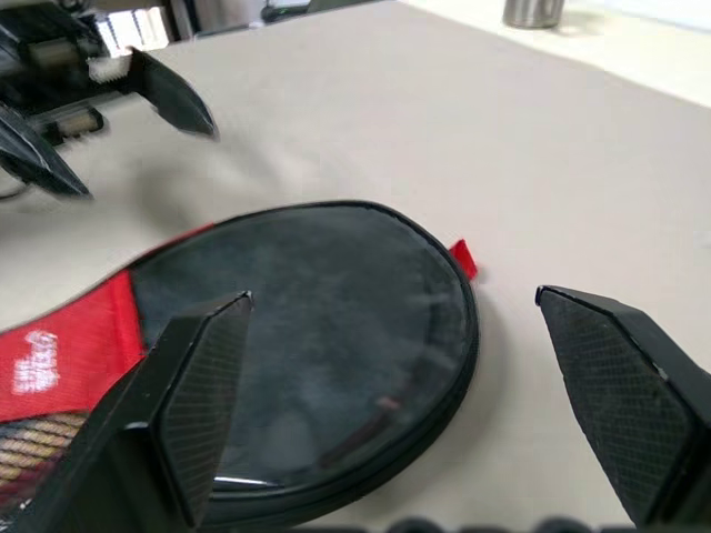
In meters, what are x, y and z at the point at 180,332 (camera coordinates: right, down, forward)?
(-0.029, 0.011, 0.074)

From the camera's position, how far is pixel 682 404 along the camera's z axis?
0.198 ft

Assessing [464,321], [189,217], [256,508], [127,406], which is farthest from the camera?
[189,217]

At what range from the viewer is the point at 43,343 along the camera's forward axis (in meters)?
0.208

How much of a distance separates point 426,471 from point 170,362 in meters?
0.136

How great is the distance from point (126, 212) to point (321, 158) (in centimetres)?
15.3

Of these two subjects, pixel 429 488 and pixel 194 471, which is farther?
pixel 429 488

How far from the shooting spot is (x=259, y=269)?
23.7 cm

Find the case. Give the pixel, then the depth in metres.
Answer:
[321,301], 0.219 metres

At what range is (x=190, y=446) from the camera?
6.7 cm

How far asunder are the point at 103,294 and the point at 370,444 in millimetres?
156

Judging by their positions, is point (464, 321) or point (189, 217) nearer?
point (464, 321)

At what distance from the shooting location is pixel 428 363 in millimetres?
189

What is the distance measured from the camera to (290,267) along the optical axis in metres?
0.237

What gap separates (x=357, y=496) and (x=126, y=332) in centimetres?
12.8

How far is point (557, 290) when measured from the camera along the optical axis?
3.87 inches

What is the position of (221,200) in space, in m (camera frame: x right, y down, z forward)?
(-0.093, -0.048, 0.320)

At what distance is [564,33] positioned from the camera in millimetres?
575
